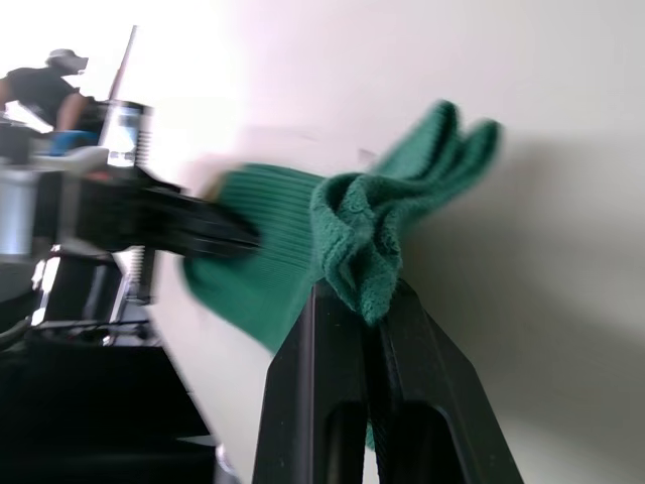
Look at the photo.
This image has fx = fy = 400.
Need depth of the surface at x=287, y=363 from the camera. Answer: 63 mm
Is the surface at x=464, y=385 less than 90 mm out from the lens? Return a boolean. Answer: true
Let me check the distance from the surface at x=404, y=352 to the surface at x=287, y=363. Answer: 19 mm
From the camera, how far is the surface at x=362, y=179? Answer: 85 mm
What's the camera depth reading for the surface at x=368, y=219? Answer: 78 mm
